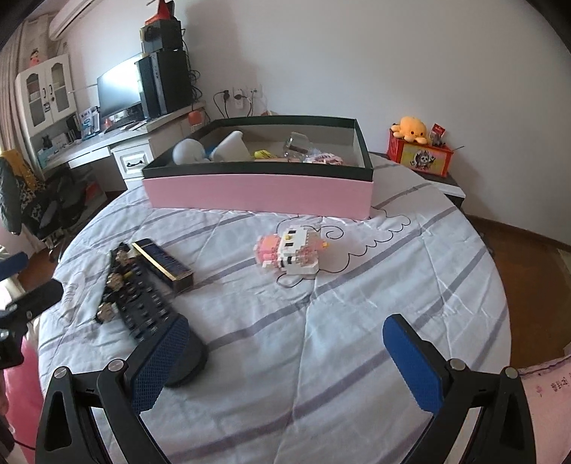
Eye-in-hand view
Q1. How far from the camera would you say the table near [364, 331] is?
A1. 5.4 inches

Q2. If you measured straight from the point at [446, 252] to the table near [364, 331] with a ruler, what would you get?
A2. 4.9 inches

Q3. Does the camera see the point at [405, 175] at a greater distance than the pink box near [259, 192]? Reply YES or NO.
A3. YES

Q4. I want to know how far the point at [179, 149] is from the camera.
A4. 10.6 inches

